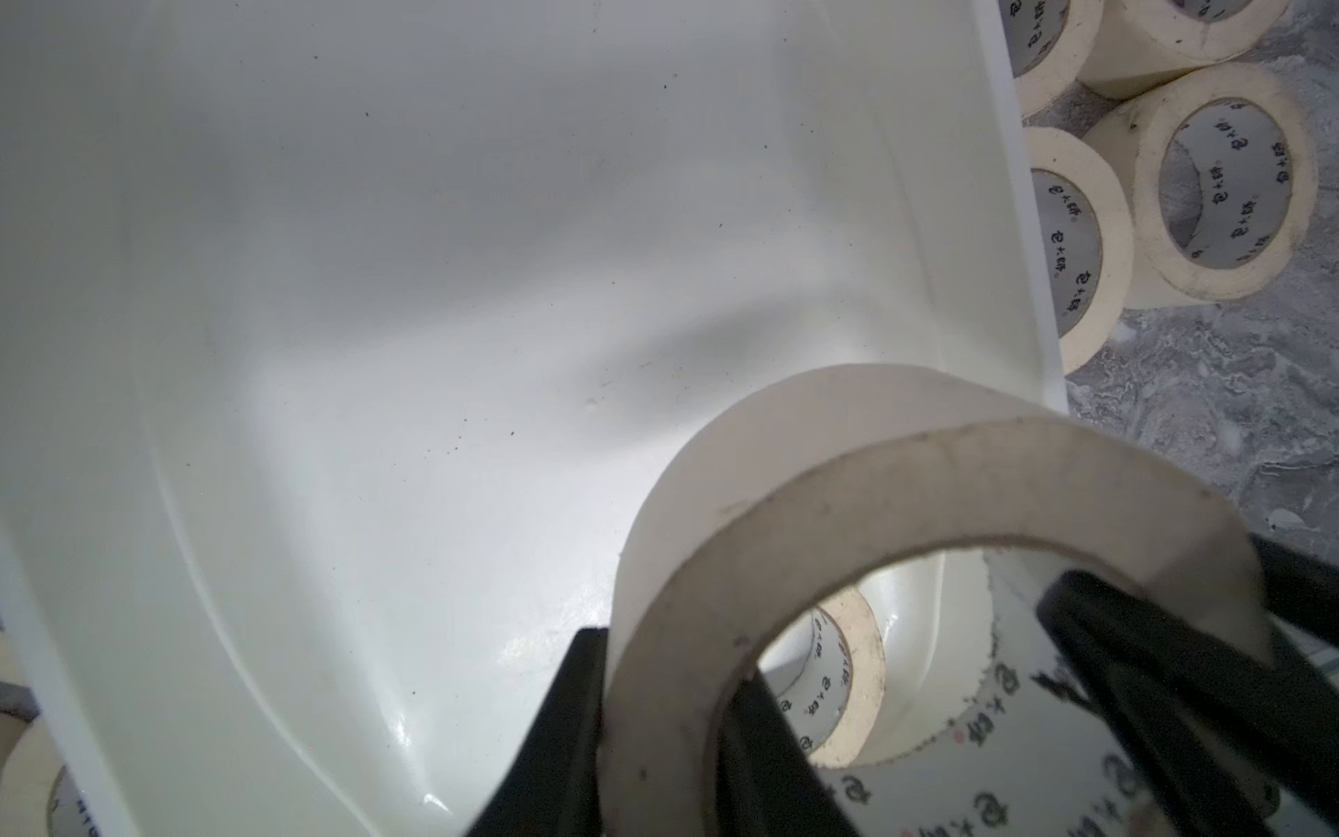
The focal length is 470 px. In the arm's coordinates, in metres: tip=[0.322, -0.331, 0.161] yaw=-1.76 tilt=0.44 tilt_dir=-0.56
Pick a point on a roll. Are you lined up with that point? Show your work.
Roll: pixel (1160, 39)
Going straight down, the gripper lands at: (660, 658)
Error right in the image ~ 0.265 m
Error up in the image ~ 0.200 m
Image right, in the arm's axes = (cos(yaw), sin(yaw)) = (cos(-1.76), sin(-1.76)) = (-0.188, -0.982)
Image up, in the arm's axes = (-sin(yaw), cos(yaw)) = (0.982, -0.188)
Move = error right * image right + error up * image up = 0.265 * (-0.188, -0.982) + 0.200 * (0.982, -0.188) = (0.147, -0.298) m
New position = tip + move = (0.322, -0.331) + (0.147, -0.298) = (0.469, -0.629) m
Length of the move = sqrt(0.147**2 + (-0.298)**2) = 0.332 m
Lined up (within 0.02 m)? 0.332 >= 0.02, so no
